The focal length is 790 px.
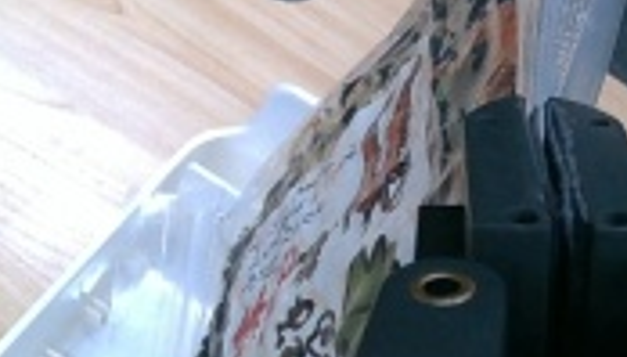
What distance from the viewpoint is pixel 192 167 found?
0.334 m

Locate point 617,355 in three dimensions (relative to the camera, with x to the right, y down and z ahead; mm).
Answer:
(31, 18, 77)

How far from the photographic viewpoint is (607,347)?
77 mm

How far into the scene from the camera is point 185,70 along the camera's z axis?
0.423 meters

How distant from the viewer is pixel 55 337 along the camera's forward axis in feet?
1.055

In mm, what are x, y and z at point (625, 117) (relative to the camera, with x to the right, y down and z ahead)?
(204, -40, 486)

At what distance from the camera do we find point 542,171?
0.091m

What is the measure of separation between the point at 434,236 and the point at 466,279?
19 mm

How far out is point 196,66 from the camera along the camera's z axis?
425 mm

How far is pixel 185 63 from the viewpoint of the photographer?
0.424 m

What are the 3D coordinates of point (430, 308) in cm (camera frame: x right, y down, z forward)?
(1.1, 1.2, 7.0)

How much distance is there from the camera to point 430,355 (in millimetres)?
64

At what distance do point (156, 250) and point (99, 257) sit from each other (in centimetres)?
4.7

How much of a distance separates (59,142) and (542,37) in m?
0.306

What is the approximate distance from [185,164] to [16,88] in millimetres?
111

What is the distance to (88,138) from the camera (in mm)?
392

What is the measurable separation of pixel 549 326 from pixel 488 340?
2.0 cm
